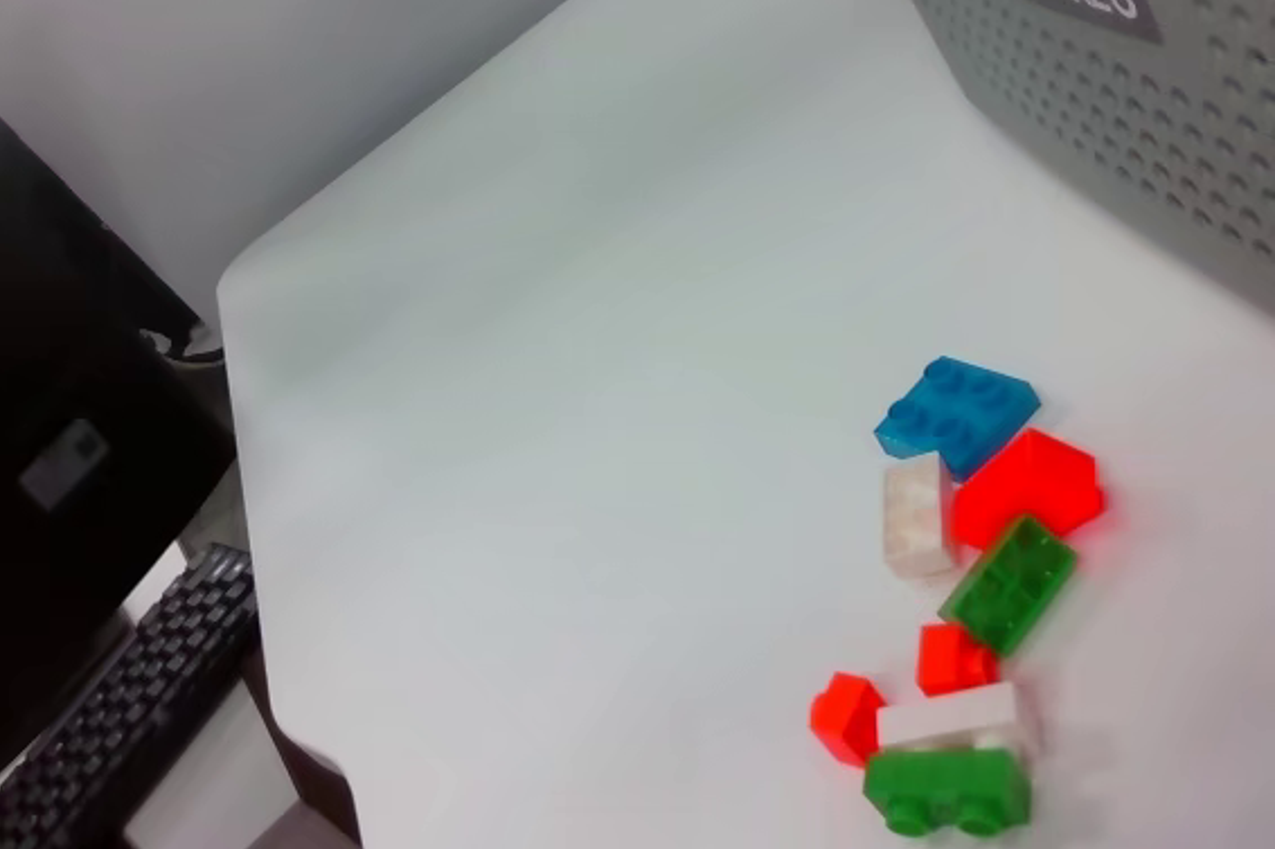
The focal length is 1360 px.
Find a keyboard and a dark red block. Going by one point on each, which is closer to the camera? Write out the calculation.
Keyboard: at (70, 796), depth ≈ 82.5 cm
Dark red block: at (1041, 478), depth ≈ 33.8 cm
Depths: 33.8 < 82.5
Closer: dark red block
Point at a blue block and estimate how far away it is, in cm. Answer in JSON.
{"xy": [963, 410], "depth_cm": 37.6}
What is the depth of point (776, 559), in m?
0.387
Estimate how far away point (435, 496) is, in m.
0.506
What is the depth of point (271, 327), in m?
0.697
